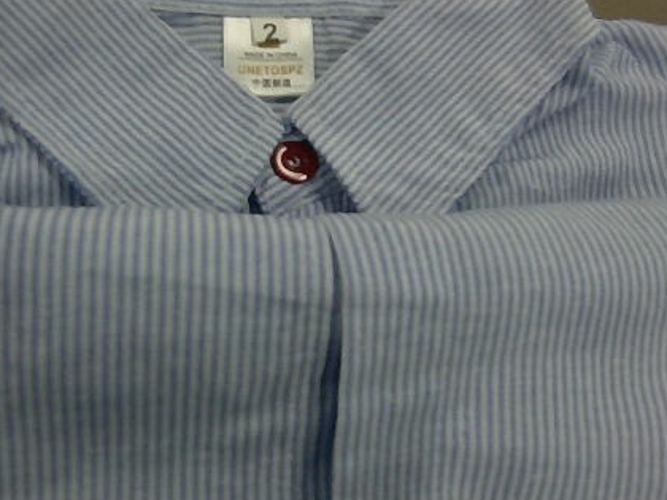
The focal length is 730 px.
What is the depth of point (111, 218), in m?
0.15
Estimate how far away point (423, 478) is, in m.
0.16
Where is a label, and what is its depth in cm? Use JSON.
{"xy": [266, 50], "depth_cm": 20.7}
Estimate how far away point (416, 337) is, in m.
0.15
